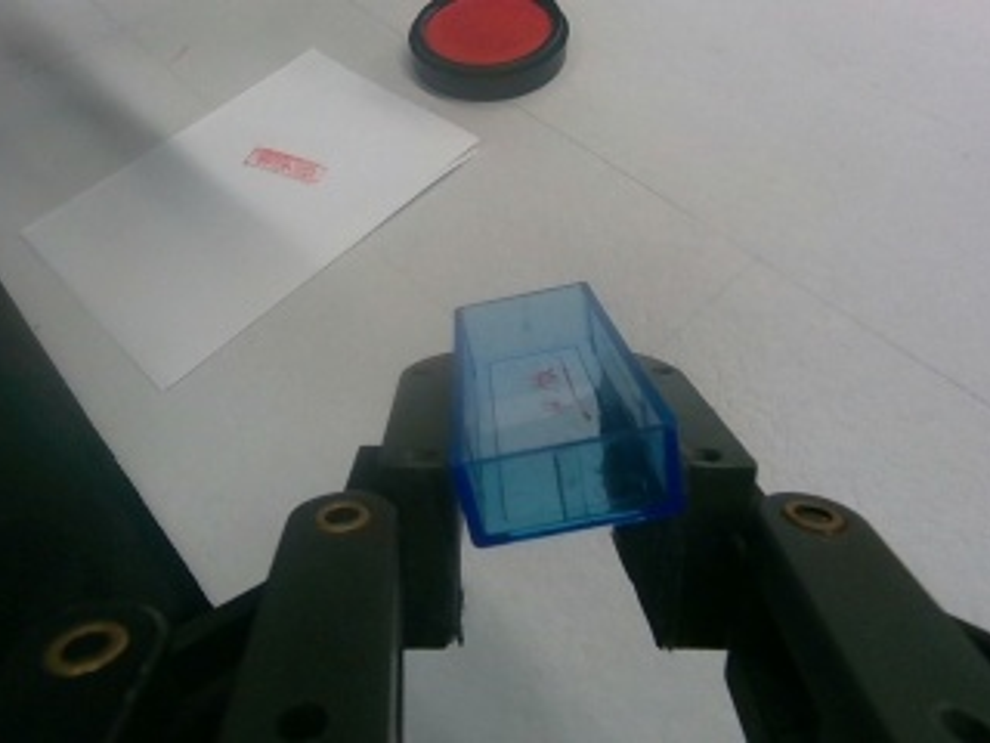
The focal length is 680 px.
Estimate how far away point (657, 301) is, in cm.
22.4
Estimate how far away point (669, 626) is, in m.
0.08
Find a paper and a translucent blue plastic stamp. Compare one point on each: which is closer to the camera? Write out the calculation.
Paper: pixel (187, 243), depth ≈ 25.1 cm
Translucent blue plastic stamp: pixel (564, 459), depth ≈ 7.4 cm
Comparison: 7.4 < 25.1
Closer: translucent blue plastic stamp
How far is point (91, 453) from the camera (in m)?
0.21
